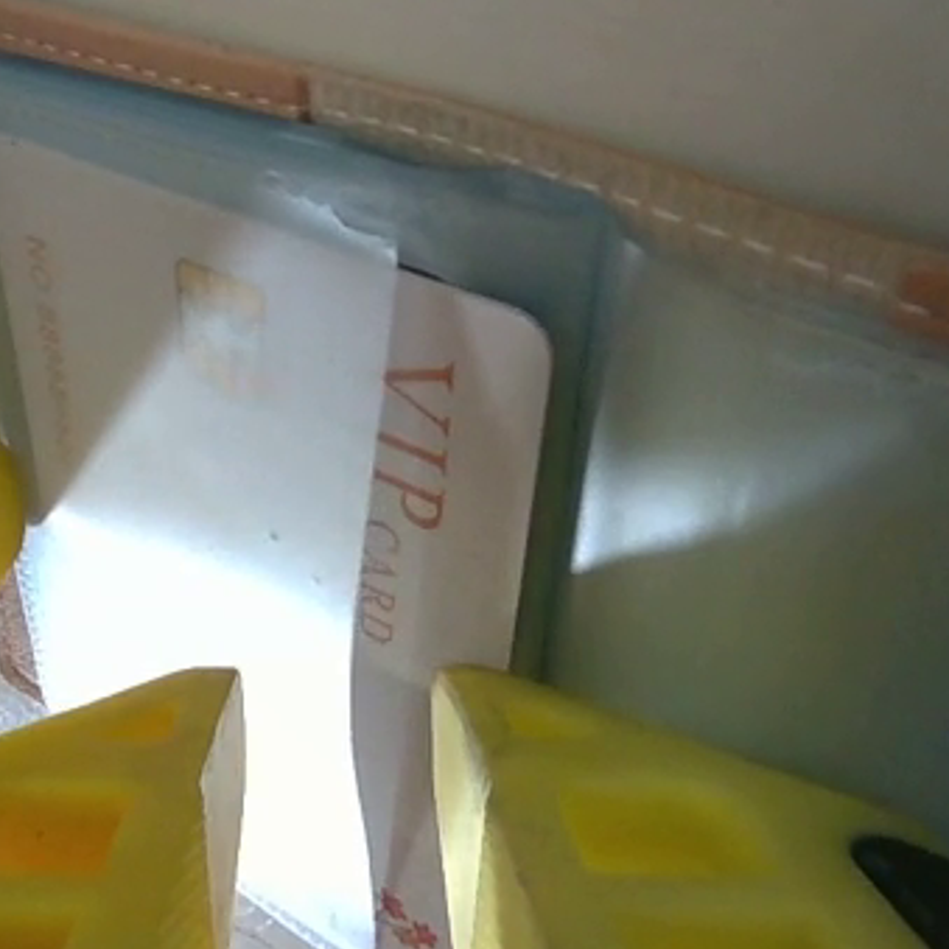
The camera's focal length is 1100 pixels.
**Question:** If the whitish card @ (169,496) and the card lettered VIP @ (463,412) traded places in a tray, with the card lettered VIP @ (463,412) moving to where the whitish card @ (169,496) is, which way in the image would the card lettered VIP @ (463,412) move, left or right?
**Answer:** left

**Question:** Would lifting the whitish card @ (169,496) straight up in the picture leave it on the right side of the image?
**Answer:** no

